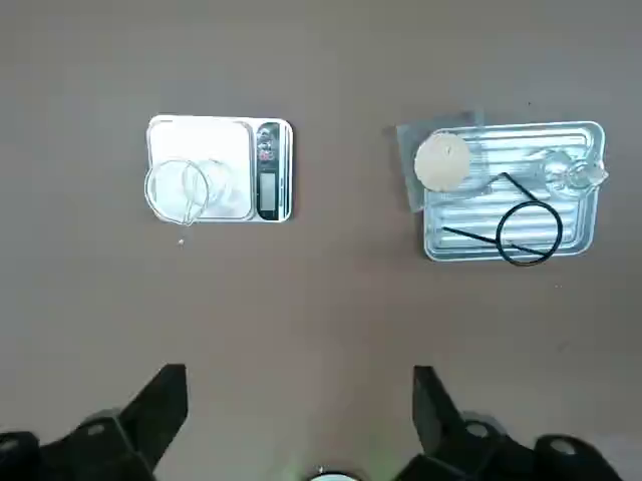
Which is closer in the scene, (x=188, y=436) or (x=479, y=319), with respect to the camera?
(x=479, y=319)

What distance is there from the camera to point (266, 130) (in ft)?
1.801

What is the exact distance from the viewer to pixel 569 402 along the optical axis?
2.196 ft

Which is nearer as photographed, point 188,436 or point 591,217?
point 591,217

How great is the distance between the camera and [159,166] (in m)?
0.498

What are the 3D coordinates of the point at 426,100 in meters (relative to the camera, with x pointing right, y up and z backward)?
(0.149, 0.208, -0.553)

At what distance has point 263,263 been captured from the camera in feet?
2.015

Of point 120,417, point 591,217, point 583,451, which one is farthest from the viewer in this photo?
point 591,217

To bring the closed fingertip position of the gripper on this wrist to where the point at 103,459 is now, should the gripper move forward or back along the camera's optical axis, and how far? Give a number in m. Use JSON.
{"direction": "back", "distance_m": 0.074}

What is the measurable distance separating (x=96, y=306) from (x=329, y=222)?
0.405 meters

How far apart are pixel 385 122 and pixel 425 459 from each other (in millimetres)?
535

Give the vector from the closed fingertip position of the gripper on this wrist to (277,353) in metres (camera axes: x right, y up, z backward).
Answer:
(-0.068, -0.129, -0.495)

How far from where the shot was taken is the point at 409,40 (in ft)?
1.752

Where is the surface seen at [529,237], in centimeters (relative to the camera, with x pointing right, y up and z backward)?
(31.9, 1.2, -59.8)

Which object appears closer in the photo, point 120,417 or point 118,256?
point 120,417

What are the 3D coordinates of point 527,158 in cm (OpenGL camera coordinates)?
(30.1, 12.9, -56.9)

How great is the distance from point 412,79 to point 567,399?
0.595 m

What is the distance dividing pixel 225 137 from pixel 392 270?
32.0cm

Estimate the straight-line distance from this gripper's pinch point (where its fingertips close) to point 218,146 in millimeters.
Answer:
457

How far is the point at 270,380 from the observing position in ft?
2.177

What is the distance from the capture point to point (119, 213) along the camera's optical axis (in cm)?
59.7

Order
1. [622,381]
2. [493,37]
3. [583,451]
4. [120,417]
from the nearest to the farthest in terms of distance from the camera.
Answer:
[583,451] < [120,417] < [493,37] < [622,381]

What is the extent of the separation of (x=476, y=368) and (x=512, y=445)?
2.024 ft

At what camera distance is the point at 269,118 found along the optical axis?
0.547m

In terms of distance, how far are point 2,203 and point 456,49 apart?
71.1cm

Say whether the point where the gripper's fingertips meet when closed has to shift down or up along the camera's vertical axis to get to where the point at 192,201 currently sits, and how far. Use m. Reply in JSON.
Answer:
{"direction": "up", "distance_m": 0.110}

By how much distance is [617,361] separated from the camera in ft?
2.131
